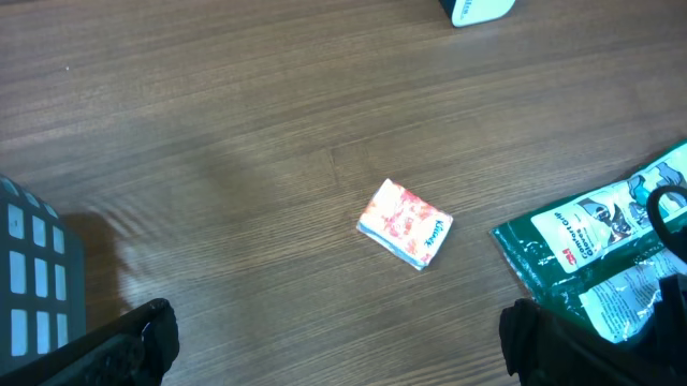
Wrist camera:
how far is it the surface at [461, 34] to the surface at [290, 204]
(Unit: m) 0.30 metres.
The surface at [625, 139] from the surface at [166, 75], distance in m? 0.53 metres.
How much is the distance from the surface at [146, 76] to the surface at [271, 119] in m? 0.15 metres.
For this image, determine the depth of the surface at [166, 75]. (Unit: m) 0.39 metres.
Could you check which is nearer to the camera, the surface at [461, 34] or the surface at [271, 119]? The surface at [271, 119].
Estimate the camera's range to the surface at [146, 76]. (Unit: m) 0.38 metres.
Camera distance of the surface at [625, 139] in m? 0.40 metres.
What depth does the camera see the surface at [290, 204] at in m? 0.34 metres.
